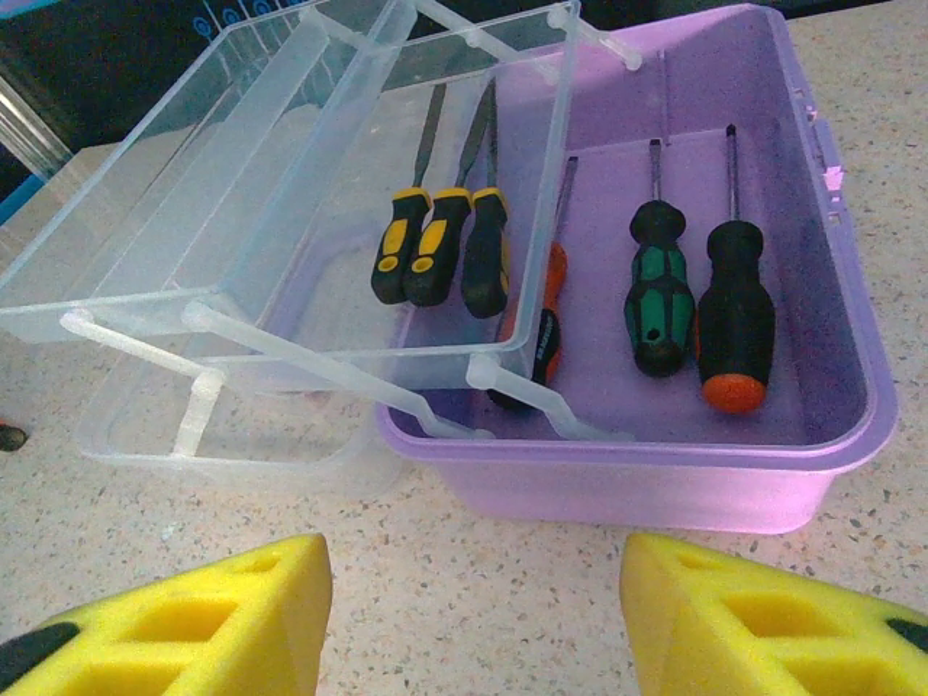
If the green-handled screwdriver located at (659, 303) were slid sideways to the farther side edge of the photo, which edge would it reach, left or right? left
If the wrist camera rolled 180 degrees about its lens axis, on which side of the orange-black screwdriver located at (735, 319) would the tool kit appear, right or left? right
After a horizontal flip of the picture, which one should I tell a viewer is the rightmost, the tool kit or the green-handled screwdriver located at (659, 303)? the tool kit
